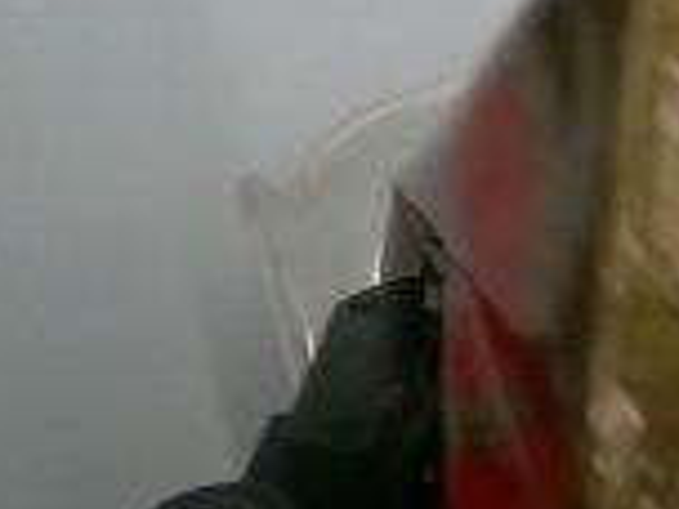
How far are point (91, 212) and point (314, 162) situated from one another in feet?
0.175

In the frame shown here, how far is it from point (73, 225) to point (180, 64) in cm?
4.7

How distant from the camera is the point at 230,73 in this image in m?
0.247

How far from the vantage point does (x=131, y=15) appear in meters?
0.252

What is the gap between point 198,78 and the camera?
24.7cm

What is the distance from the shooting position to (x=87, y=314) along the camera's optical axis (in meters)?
0.235

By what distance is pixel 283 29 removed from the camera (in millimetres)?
249

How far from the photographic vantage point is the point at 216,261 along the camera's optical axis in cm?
23.6

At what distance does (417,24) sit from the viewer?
0.247 meters

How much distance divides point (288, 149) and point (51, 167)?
0.182 ft

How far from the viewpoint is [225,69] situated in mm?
247

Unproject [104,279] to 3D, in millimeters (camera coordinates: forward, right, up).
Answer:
(237, -53, -6)

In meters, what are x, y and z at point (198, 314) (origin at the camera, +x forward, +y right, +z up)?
(0.234, -0.032, -0.014)

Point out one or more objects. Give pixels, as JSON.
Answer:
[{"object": "flat red-and-brown snack packet", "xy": [663, 350]}]
